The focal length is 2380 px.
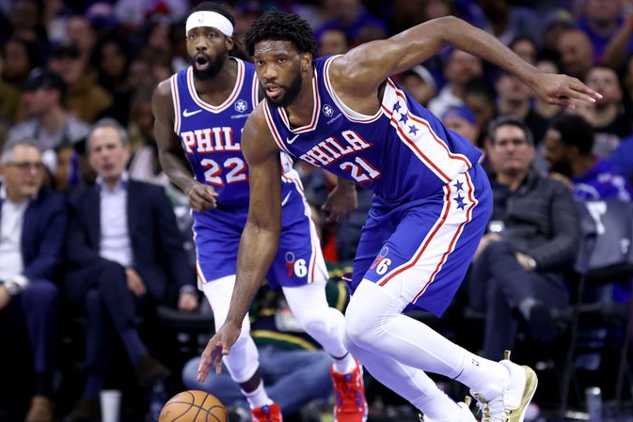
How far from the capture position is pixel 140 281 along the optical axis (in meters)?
16.5

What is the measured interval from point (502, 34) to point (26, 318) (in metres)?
7.42

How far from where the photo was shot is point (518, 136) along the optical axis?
15333mm

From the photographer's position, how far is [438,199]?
9660mm

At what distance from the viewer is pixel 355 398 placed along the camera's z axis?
1186 centimetres

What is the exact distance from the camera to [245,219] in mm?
11436

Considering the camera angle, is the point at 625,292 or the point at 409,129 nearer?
the point at 409,129

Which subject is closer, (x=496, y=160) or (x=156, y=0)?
(x=496, y=160)

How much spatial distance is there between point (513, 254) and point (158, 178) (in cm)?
446

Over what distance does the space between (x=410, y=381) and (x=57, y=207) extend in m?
7.51

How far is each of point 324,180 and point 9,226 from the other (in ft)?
7.93

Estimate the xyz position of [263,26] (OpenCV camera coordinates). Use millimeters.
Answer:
(-202, -708, 9137)

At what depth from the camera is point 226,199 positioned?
1142 cm

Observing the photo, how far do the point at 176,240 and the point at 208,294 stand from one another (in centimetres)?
526

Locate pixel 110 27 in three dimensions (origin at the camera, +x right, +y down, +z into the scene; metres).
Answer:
(-2.09, -1.86, 24.20)

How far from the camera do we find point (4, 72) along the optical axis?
77.0ft

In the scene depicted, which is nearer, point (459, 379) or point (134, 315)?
point (459, 379)

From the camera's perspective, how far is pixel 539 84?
881 cm

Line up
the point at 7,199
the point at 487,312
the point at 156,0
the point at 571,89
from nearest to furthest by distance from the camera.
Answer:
1. the point at 571,89
2. the point at 487,312
3. the point at 7,199
4. the point at 156,0

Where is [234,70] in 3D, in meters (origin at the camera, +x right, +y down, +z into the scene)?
(-0.39, -0.67, 11.35)

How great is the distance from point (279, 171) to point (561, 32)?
1124 cm

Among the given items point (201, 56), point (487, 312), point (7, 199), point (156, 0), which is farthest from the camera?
point (156, 0)

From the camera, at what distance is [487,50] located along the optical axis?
30.3 feet
